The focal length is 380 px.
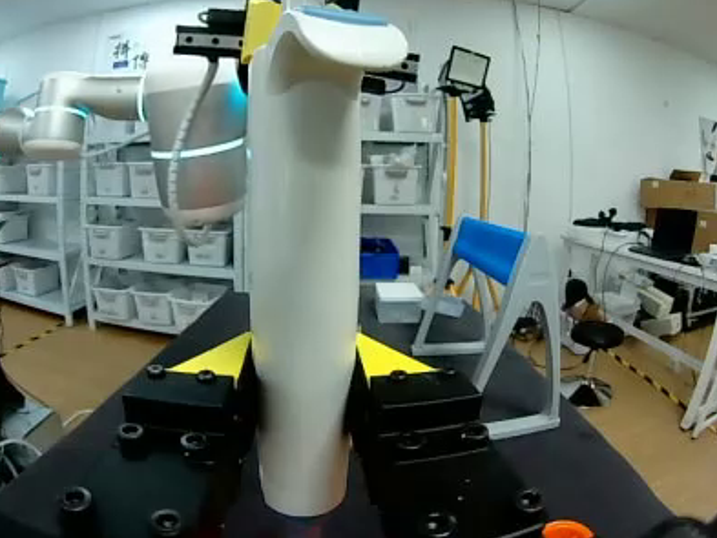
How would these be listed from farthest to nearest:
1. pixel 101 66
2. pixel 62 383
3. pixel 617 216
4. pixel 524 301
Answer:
1. pixel 617 216
2. pixel 101 66
3. pixel 62 383
4. pixel 524 301

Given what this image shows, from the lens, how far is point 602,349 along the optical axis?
1641 mm

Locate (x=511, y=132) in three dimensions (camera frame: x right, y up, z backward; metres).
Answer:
(1.192, 0.977, -2.629)

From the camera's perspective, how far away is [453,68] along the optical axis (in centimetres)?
179.7

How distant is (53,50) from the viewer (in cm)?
225.1

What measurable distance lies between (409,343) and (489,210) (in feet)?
7.23

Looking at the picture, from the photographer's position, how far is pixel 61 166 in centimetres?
199.5

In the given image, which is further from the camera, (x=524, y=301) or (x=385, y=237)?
(x=385, y=237)

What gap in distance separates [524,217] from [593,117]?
112.1 centimetres

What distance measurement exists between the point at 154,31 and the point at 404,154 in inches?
89.17

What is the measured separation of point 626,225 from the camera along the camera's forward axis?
2.02 meters

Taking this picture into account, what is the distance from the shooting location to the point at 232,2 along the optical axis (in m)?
2.32

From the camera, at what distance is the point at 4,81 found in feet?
6.76

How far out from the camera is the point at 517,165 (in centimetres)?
267.8

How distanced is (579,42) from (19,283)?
5.19 m

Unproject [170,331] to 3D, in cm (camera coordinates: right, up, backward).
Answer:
(-120.0, -44.5, -228.7)

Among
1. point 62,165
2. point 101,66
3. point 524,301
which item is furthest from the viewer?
point 101,66

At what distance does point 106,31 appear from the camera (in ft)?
7.47

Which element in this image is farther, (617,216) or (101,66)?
(617,216)

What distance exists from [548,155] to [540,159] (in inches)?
3.11

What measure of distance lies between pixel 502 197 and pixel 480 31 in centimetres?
129.6

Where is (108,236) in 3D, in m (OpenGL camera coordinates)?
(-1.617, 0.159, -2.128)
